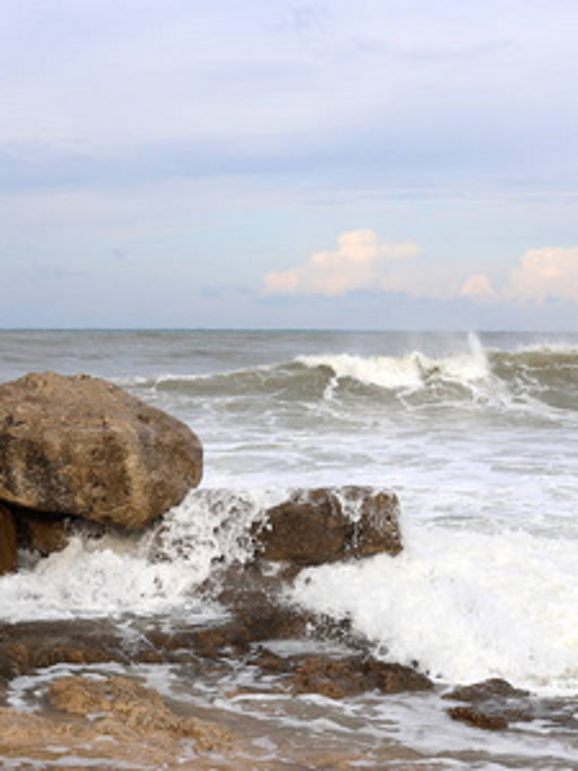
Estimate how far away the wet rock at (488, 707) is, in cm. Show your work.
Edge pixels: (446, 711), (529, 695)
Actual size ≈ 35.6 cm
Size in pixels = √((529 − 446)² + (711 − 695)²) = 85 px
Focal length ≈ 1110 px
Depth = focal length × actual size / size in pixels = 1110 × 35.6 / 85 = 464.9 cm
